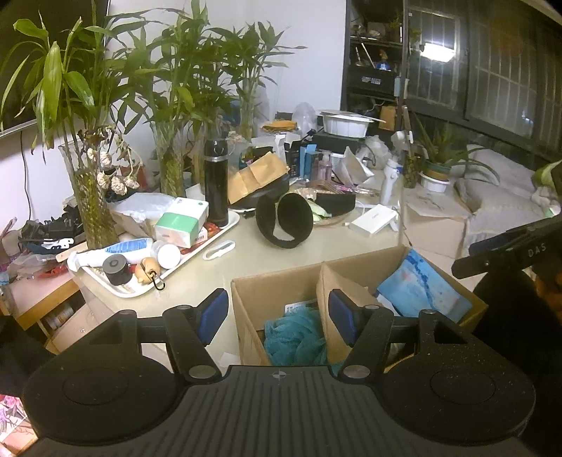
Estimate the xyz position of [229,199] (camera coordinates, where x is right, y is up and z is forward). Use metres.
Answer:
(-0.145, 0.102, 0.759)

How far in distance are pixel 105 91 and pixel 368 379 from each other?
0.637 metres

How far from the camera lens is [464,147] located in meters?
1.671

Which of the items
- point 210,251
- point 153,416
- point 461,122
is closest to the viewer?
point 153,416

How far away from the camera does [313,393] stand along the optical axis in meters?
0.053

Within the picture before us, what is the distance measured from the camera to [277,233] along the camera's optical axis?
71.9 cm

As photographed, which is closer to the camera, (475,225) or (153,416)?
(153,416)

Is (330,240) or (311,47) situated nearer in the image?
(330,240)

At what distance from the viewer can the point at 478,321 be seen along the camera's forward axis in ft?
0.766

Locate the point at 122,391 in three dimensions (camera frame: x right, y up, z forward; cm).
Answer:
(-3.7, -3.8, 4.6)

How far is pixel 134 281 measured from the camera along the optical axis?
1.598 ft

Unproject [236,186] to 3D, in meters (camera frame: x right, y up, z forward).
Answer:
(-0.127, 0.143, 0.767)

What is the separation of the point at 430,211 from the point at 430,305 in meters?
1.293

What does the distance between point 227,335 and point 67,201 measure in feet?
2.787

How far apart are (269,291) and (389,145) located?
1.497 metres

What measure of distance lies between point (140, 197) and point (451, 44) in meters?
2.646

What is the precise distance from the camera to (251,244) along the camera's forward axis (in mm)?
661

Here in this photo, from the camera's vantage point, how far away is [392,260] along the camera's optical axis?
365 millimetres

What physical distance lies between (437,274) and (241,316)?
25.8 centimetres

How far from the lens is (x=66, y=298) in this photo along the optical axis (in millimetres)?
574

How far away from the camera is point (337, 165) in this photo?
1074mm

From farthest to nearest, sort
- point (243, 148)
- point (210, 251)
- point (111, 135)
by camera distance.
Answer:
1. point (243, 148)
2. point (210, 251)
3. point (111, 135)

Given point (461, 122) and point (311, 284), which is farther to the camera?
point (461, 122)
